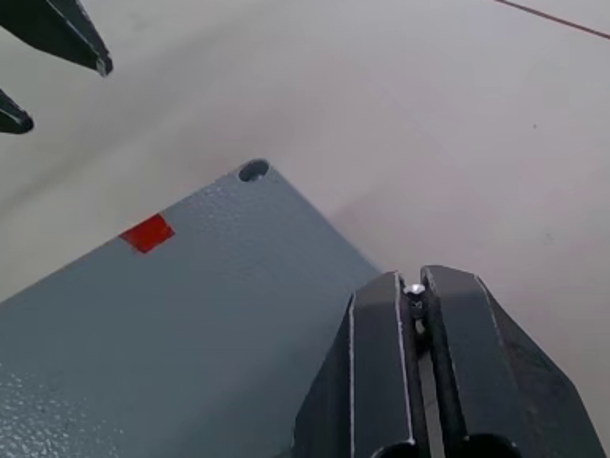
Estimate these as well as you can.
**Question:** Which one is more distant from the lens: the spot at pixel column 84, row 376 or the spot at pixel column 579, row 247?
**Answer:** spot at pixel column 579, row 247

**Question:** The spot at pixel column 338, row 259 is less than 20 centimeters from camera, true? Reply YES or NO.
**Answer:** YES

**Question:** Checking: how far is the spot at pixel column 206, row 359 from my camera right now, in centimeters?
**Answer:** 10.5

